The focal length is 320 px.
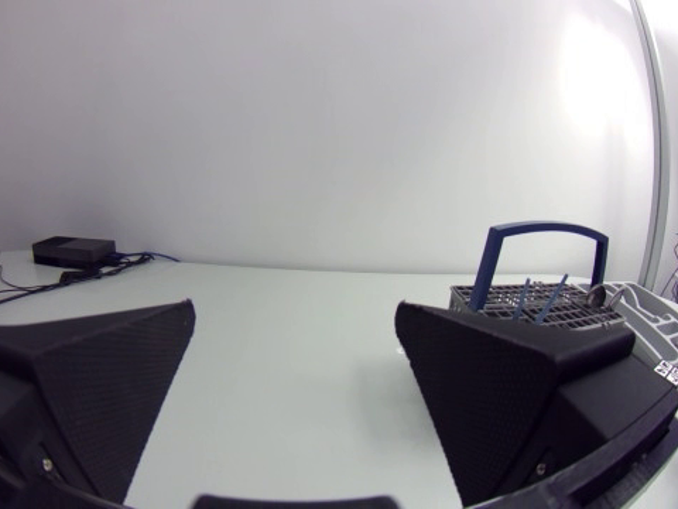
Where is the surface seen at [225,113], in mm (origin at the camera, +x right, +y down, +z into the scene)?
(-273, -345, 695)

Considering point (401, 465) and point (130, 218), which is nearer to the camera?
point (401, 465)

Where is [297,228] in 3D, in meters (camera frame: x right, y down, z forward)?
(-0.104, -0.065, 0.792)

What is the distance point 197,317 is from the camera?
497mm

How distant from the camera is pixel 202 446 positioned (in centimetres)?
24.4

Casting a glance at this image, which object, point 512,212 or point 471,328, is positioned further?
point 512,212

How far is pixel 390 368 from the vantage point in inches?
16.27

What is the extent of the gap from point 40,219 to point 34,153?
22.5cm

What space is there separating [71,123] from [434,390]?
3.464 ft

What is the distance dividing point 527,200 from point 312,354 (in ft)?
2.547

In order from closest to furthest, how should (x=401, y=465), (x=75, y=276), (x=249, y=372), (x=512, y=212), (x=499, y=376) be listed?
(x=499, y=376)
(x=401, y=465)
(x=249, y=372)
(x=75, y=276)
(x=512, y=212)

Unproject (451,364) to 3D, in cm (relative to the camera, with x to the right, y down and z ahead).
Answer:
(3.0, 2.9, 7.7)

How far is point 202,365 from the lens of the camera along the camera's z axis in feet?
1.223

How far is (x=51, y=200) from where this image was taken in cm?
68.8

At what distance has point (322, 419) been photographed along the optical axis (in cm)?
31.0

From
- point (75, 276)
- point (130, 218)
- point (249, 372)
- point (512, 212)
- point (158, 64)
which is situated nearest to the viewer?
point (249, 372)

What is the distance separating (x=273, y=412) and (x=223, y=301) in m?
0.312

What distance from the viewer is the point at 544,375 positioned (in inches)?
1.85

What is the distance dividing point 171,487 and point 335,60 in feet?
2.781

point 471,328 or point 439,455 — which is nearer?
point 471,328

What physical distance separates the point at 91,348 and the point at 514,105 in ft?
3.291

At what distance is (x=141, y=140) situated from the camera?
68.5 centimetres

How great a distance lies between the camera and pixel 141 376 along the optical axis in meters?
0.063
